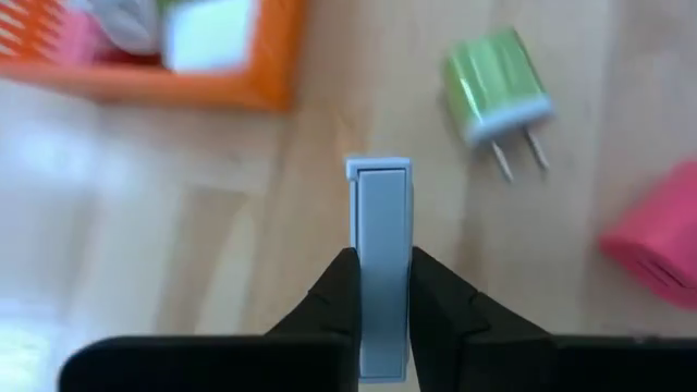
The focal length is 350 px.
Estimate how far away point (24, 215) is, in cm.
18.9
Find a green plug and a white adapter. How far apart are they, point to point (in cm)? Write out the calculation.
Green plug: pixel (496, 88), depth ≈ 11.5 cm
White adapter: pixel (380, 261), depth ≈ 8.9 cm
Gap across the image ≈ 6.5 cm
Depth gap = 11.5 - 8.9 = 2.6 cm
Straight-line distance = √(gap across the image² + depth gap²) = √(6.5² + 2.6²) = 7.0 cm
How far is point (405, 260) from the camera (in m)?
0.090
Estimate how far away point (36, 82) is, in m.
0.139
